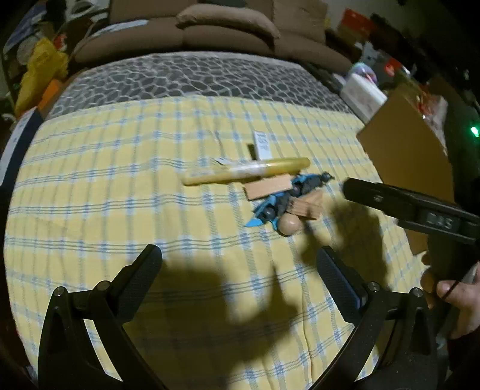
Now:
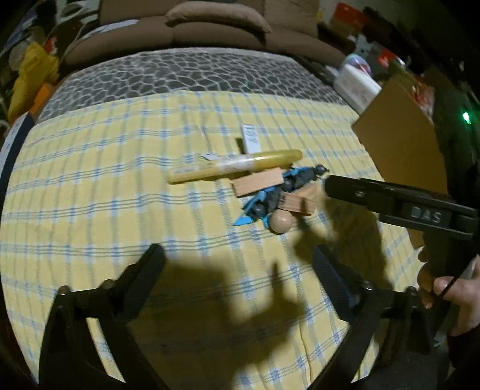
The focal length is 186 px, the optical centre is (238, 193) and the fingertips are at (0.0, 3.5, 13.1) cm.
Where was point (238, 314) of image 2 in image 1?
[245, 311]
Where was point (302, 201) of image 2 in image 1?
[308, 206]
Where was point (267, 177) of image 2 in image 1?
[277, 183]
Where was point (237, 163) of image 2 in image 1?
[250, 169]
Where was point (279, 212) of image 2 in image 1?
[287, 216]
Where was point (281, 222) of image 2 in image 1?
[289, 225]
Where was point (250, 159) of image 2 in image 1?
[262, 165]
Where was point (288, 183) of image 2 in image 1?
[296, 189]
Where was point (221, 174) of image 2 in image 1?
[234, 178]
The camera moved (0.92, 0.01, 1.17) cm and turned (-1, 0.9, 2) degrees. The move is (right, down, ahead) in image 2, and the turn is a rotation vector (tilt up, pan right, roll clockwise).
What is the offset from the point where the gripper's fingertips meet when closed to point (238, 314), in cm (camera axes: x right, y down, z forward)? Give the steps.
Same point in image 1: (245, 311)
Lens distortion: too large to triangulate
Depth ≈ 13.3 cm
Right of the camera ≈ 0.0 cm
Down from the camera ≈ 10.2 cm
From the fingertips = (right, down, depth) − fingertips = (0.0, 10.2, 13.3) − (0.0, 3.5, 13.1) = (0.0, 6.7, 0.2) cm
Between the fingers? no
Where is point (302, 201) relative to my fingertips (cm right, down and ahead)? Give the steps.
Same point in image 1: (308, 206)
Lens distortion: small
Corrected for the turn = (308, 206) rotated by (1, -0.9, -2) degrees = (305, 200)
Parallax in x = 305 − 302 = 3 px, too small to triangulate
Depth ≈ 18.1 cm
Right of the camera ≈ 6.5 cm
Down from the camera ≈ 0.7 cm
From the fingertips = (right, down, depth) − fingertips = (6.5, 0.7, 18.1) − (0.0, 3.5, 13.1) = (6.5, -2.8, 5.0) cm
Between the fingers? no
